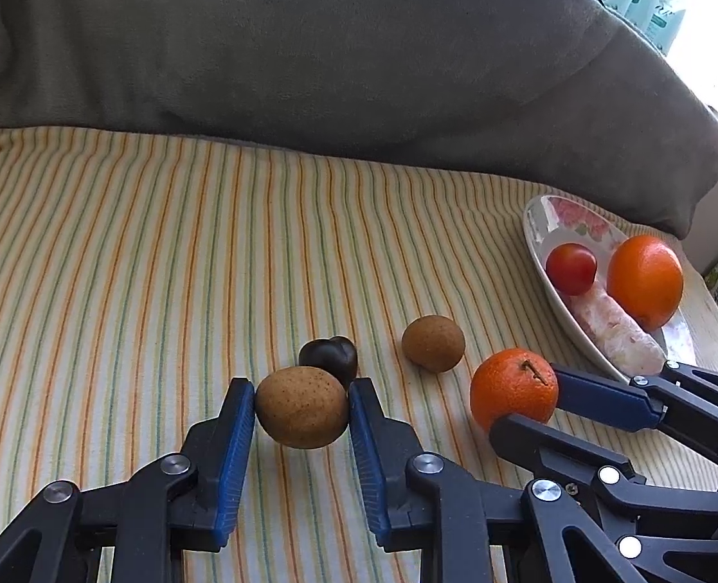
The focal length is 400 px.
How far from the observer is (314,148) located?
0.254 meters

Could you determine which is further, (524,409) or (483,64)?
(483,64)

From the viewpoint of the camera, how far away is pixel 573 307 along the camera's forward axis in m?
0.222

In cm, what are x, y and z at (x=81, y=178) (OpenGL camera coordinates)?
(-15.1, 6.3, -17.2)

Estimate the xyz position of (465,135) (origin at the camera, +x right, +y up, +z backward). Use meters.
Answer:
(0.082, 0.115, -0.272)

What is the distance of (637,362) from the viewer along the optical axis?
18.3 cm

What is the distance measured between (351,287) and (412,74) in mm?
141

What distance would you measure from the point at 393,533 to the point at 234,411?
5.4 cm

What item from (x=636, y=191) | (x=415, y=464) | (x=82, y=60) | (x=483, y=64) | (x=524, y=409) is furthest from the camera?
(x=636, y=191)

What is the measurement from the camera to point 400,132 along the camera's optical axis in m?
0.256

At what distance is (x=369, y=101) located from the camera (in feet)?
0.758

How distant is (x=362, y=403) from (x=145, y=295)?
105 millimetres

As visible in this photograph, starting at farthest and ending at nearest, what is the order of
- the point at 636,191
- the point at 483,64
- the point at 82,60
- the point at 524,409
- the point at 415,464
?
the point at 636,191, the point at 483,64, the point at 82,60, the point at 524,409, the point at 415,464

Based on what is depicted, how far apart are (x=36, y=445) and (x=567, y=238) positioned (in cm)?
33.7

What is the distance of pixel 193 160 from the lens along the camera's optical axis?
204 millimetres

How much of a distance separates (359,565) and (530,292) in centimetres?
18.7

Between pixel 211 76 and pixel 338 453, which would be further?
pixel 211 76

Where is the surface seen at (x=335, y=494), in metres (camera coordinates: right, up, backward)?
(-0.006, -0.071, -0.126)

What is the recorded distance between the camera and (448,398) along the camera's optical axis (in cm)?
16.8

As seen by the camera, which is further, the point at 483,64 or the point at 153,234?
the point at 483,64

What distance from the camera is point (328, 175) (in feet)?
0.760

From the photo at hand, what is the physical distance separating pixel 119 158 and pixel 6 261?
0.090 m

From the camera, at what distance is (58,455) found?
3.81 inches
